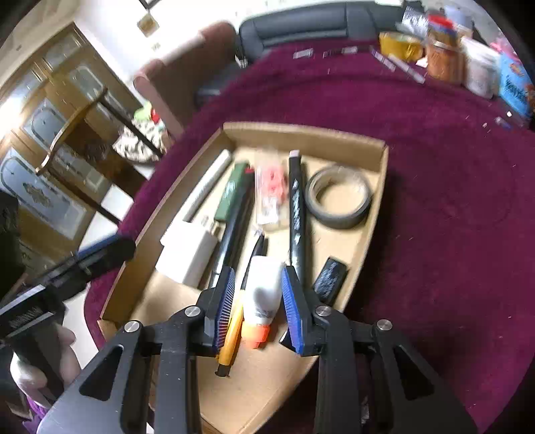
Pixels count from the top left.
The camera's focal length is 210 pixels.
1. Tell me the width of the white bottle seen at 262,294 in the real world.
2.6 cm
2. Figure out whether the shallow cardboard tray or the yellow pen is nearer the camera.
The yellow pen
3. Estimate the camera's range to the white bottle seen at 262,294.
13.6 cm
